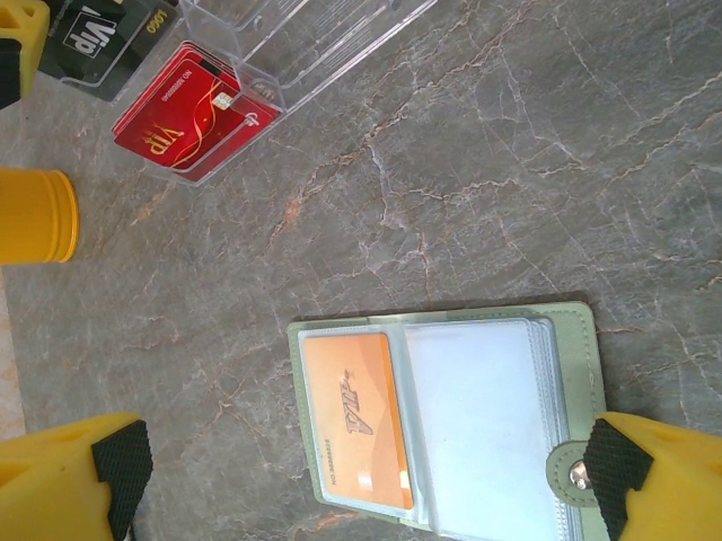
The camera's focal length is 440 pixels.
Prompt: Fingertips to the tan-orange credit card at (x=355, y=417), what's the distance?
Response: Approximately 13.7 centimetres

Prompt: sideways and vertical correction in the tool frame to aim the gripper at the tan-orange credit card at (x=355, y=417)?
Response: Left by 0.5 centimetres, down by 9.4 centimetres

